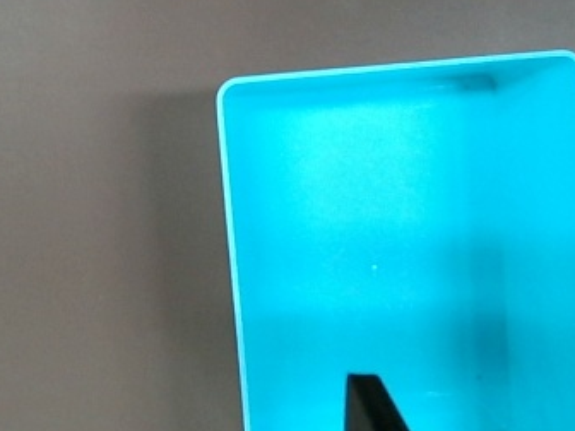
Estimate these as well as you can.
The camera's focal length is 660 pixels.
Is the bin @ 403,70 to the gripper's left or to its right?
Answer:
It's right for the bin @ 403,70.
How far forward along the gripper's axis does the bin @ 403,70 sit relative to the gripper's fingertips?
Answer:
About 0.279 m along the axis.
